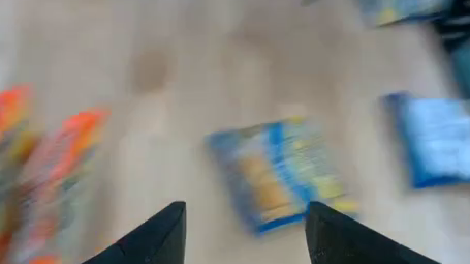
1. Quick one: fingertip distance to the blue-yellow packet seen at column 271, row 155?
29.3 centimeters.
